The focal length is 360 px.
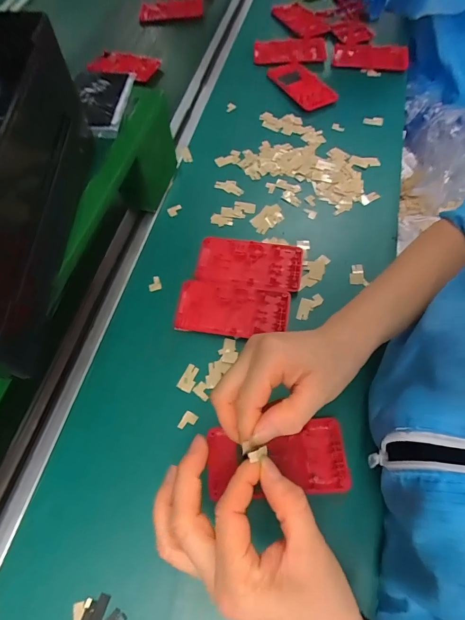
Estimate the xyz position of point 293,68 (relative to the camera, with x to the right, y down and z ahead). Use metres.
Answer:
(0.106, -0.421, 0.621)

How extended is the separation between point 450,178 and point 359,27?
331mm

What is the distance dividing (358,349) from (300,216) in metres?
0.254

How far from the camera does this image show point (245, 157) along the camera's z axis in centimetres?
50.7

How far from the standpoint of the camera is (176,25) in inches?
26.92

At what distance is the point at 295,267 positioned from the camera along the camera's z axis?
0.407m

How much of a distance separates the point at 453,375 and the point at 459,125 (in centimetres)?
72.9

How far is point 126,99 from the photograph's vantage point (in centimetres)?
39.8

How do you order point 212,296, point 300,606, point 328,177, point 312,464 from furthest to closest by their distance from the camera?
point 328,177 → point 212,296 → point 312,464 → point 300,606

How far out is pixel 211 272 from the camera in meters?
0.418

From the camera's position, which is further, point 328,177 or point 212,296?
point 328,177

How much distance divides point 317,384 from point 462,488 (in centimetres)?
9.5

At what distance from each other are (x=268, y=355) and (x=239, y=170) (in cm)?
35.2

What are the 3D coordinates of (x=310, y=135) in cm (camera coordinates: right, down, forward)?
(11.5, -25.9, 52.8)

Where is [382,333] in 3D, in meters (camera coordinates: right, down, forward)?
(0.116, 0.018, 0.275)

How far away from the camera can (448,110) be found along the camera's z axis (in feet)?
2.439

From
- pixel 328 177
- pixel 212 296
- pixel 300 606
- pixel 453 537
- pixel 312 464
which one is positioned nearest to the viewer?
pixel 300 606

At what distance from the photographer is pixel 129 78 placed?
41.9cm

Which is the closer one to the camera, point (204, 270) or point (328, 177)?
point (204, 270)

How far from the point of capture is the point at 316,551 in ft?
0.634

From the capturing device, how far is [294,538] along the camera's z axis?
19.3 cm

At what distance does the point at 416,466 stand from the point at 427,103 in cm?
80.8

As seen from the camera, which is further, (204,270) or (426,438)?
(204,270)
